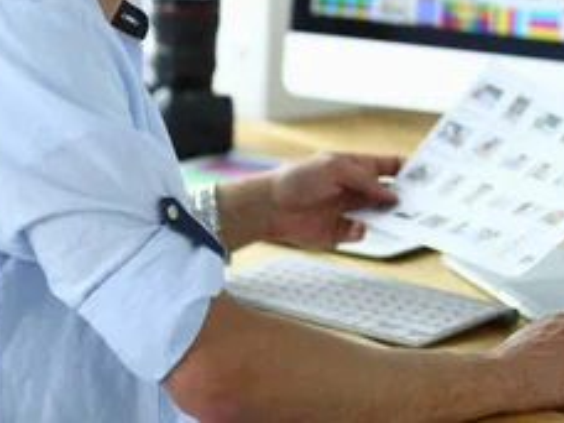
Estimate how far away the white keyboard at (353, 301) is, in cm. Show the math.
Edge pixels: (230, 271), (472, 332)
Physical size ~ 23.7 cm
Apparent size = sqrt((472 - 230)**2 + (332 - 271)**2) = 250 px
Focal length ~ 2100 px
Depth = focal length * physical size / apparent size = 2100 * 23.7 / 250 = 199.1 cm
